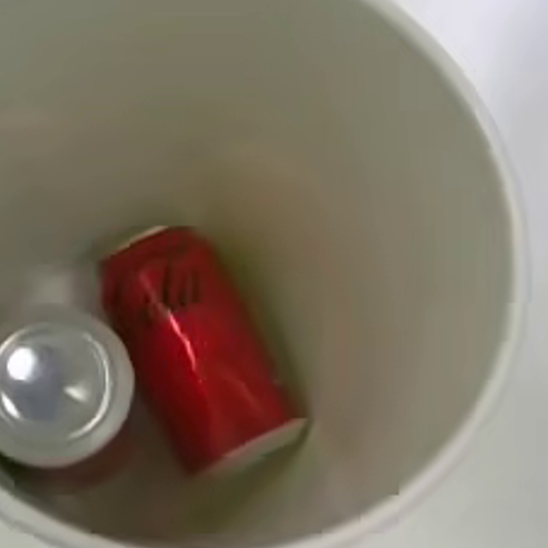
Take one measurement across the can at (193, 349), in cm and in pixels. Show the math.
Real size: about 11.3 cm
Opposite edges: (134, 239), (253, 462)
Apparent size = sqrt((253 - 134)^2 + (462 - 239)^2) = 253 px
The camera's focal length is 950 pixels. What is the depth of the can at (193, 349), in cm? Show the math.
Distance = focal length * real size / apparent size = 950 * 11.3 / 253 = 42.4 cm
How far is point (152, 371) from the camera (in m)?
0.42
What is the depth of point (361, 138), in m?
0.35
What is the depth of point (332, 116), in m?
0.35
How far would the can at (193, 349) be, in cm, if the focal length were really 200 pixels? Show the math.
Distance = focal length * real size / apparent size = 200 * 11.3 / 253 = 8.9 cm
